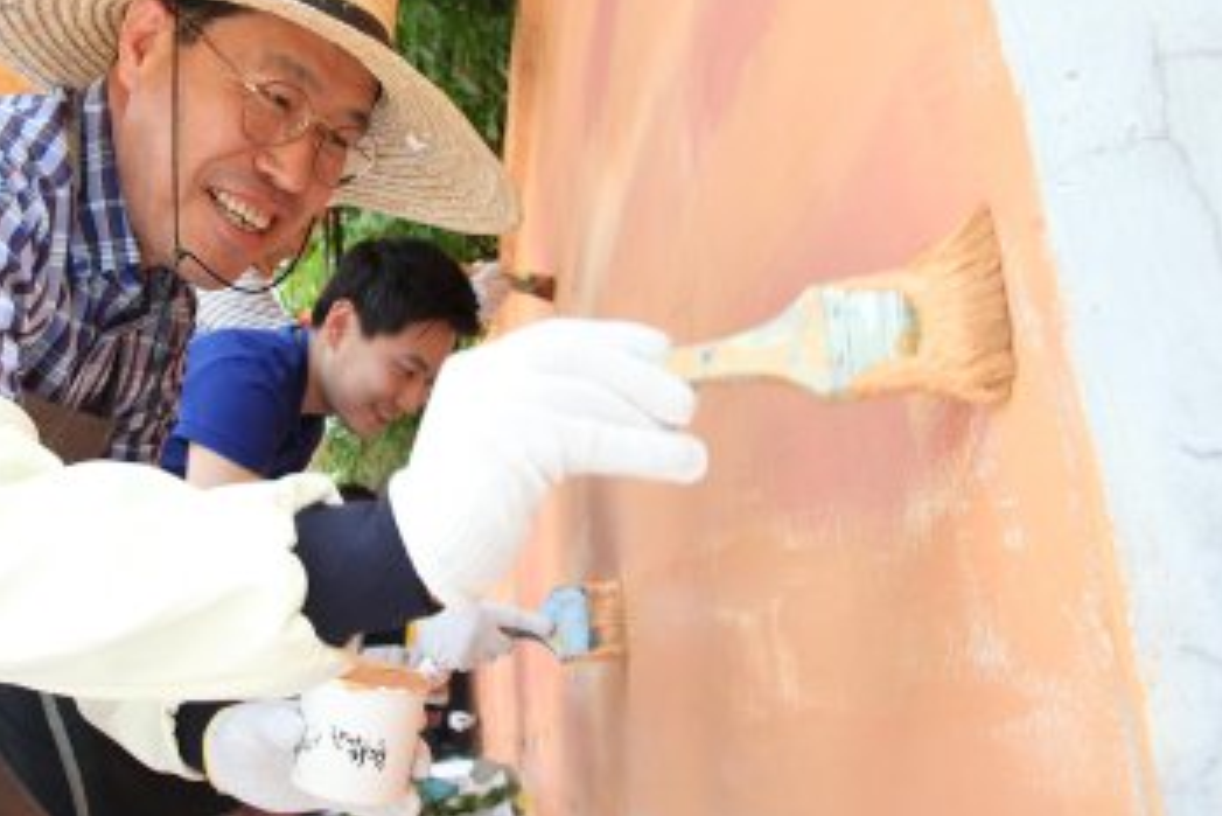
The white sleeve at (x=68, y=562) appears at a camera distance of 111.0 centimeters.
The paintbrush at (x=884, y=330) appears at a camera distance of 97.4 centimeters.
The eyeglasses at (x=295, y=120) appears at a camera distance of 155.4 centimeters.
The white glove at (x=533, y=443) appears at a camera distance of 112.0 centimeters.
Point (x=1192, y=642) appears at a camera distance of 82.9 centimeters.
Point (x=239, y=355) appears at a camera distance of 235.9 centimeters.
